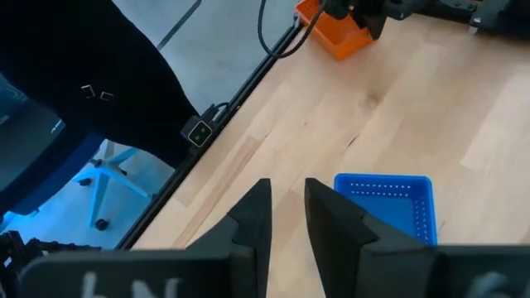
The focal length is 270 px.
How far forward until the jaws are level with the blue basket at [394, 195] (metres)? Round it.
0.23
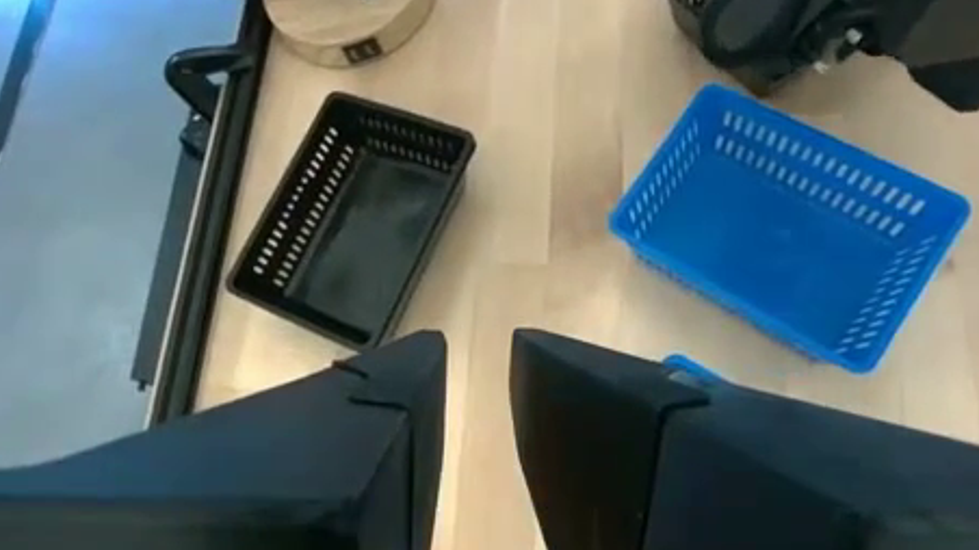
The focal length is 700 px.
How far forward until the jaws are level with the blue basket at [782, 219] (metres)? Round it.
0.32
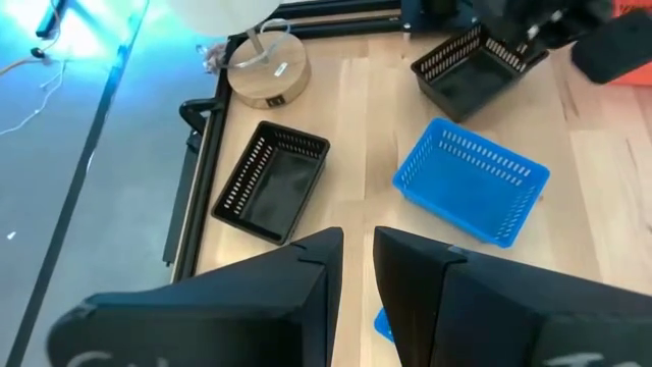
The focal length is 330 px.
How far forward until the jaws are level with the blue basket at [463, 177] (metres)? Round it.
0.34
